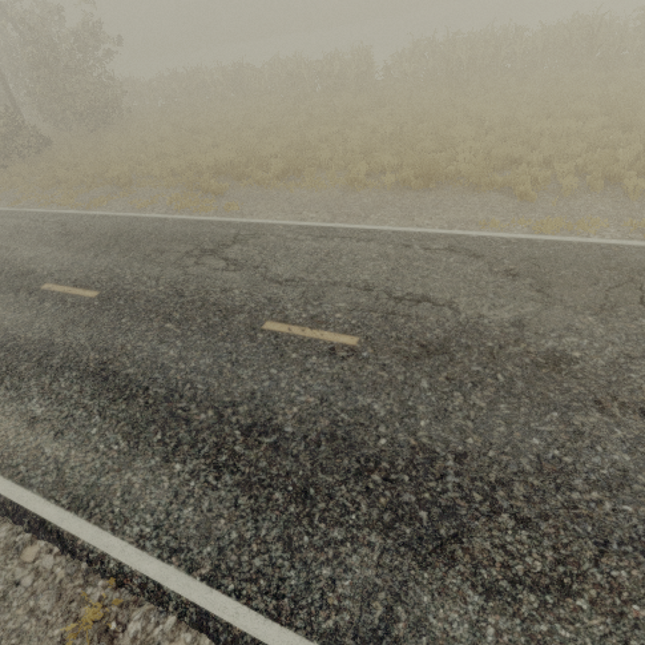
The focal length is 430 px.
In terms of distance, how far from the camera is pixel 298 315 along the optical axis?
7087mm

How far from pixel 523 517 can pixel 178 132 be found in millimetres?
20183

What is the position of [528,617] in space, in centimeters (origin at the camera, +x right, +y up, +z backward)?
(169, -243, -370)

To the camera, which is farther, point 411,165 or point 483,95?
point 483,95

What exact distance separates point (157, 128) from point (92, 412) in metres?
18.1

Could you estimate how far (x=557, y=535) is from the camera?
4.11m

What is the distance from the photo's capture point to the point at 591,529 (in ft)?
13.4

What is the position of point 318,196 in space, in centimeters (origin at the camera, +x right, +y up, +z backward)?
(-13, 343, -1137)

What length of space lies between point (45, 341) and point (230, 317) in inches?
140

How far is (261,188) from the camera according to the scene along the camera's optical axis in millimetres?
12464

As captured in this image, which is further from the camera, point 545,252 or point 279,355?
point 545,252

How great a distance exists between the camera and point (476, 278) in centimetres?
719

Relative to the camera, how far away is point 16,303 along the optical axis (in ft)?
29.1

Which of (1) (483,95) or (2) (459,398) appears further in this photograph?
(1) (483,95)

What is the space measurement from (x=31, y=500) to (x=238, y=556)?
9.64ft

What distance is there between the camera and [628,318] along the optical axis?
19.6 ft

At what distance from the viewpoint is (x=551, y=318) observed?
20.3 ft

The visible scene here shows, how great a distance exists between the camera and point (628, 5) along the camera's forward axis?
90.2 ft

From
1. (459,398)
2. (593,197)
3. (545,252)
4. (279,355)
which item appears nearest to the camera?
(459,398)

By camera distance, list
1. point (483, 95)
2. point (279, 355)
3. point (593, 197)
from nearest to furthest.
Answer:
point (279, 355)
point (593, 197)
point (483, 95)

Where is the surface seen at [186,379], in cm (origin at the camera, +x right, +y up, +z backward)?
(-205, -85, -635)
